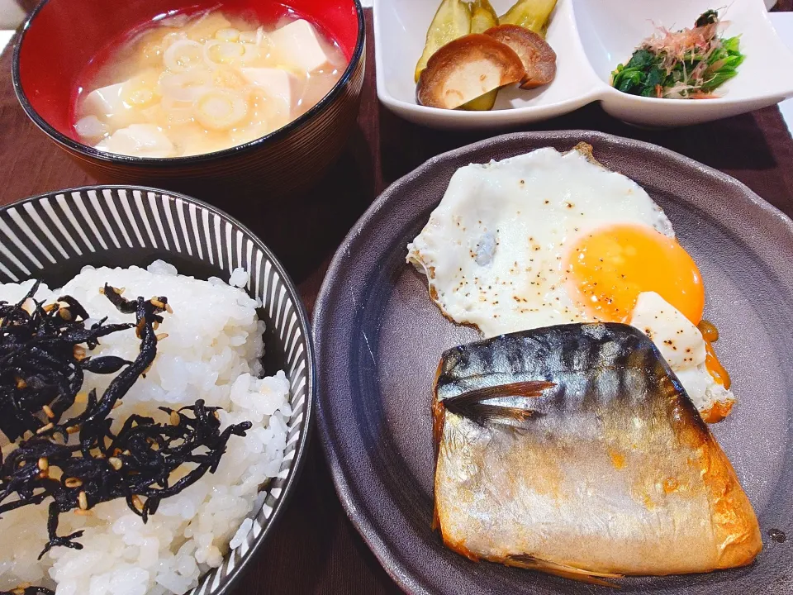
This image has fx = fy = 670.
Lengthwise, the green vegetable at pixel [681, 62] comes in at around 58 millimeters.
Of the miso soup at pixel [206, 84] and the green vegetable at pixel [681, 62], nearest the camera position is the miso soup.
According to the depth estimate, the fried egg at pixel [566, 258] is 249 millimeters from the camera.
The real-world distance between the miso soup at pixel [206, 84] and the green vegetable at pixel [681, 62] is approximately 202 millimeters.
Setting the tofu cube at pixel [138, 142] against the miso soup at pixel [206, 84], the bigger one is the miso soup.
